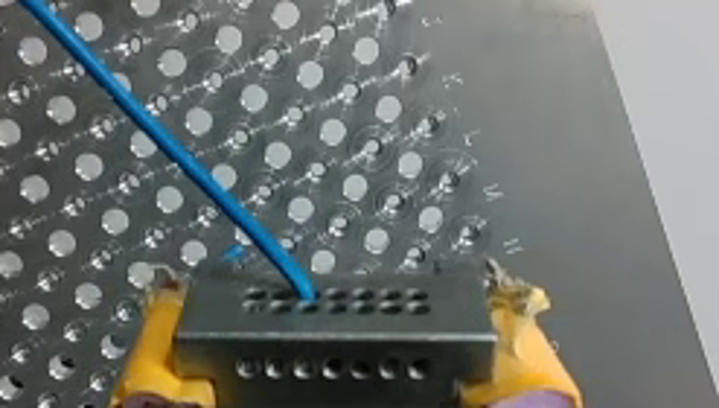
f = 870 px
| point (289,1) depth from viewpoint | 31.8 cm. |
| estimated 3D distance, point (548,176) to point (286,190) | 9.8 cm. |
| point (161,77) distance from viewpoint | 32.0 cm. |
